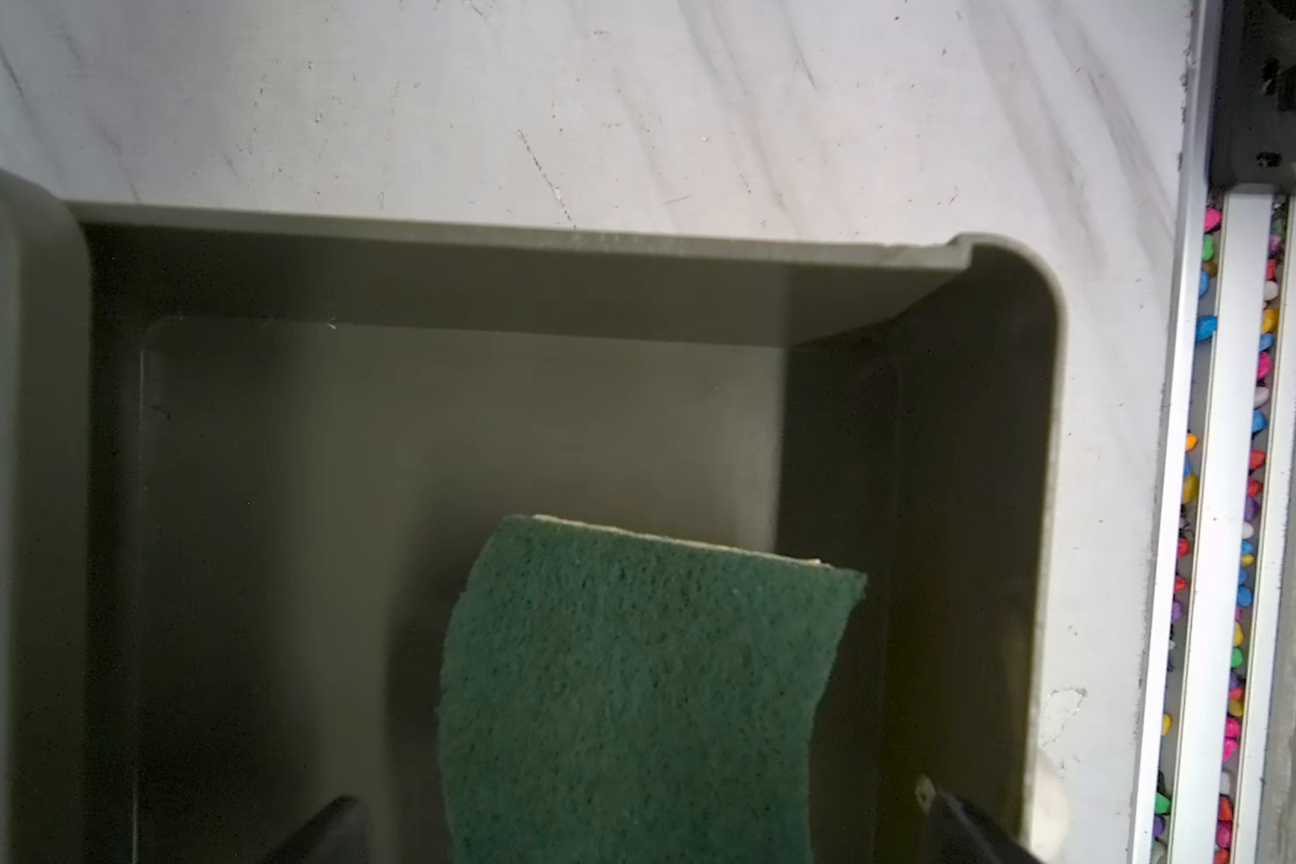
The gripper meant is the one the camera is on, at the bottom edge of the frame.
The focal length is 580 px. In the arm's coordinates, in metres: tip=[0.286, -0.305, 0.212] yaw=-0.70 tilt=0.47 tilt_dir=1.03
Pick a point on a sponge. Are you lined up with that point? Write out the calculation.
Sponge: at (637, 663)
Spot straight below the gripper: (657, 816)
Gap right in the image ≈ -0.003 m
Gap up in the image ≈ 0.025 m
Image right, in the arm's axes = (cos(yaw), sin(yaw)) = (cos(-0.70), sin(-0.70)) = (0.765, -0.644)
Image up, in the arm's axes = (-sin(yaw), cos(yaw)) = (0.644, 0.765)
Move = gap right × image right + gap up × image up = -0.003 × (0.765, -0.644) + 0.025 × (0.644, 0.765) = (0.014, 0.021) m
New position = tip + move = (0.286, -0.305) + (0.014, 0.021) = (0.300, -0.284) m
Distance to move = √(0.014² + 0.021²) = 0.025 m
Lined up (within 0.02 m)? 0.025 ≥ 0.02, so no
